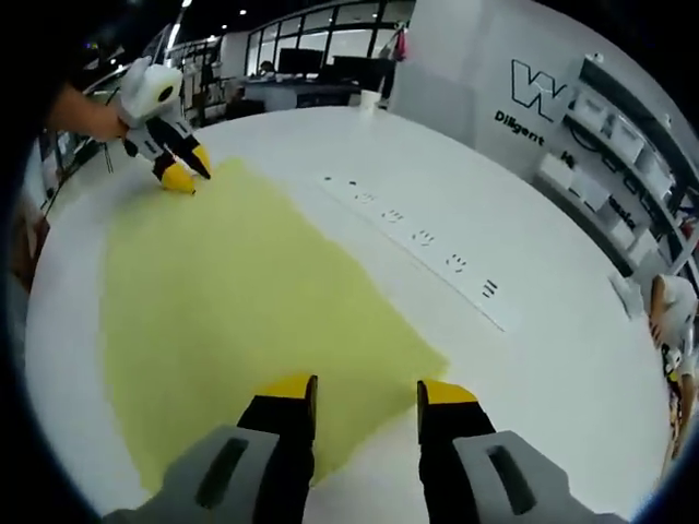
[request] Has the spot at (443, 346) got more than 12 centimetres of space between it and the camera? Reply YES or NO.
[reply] YES
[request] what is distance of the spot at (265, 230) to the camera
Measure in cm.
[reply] 19.5
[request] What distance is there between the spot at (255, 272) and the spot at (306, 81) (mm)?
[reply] 2314
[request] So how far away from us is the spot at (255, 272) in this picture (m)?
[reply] 0.163
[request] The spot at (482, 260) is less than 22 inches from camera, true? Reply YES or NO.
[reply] YES
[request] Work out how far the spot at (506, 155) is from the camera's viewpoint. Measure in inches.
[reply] 66.6
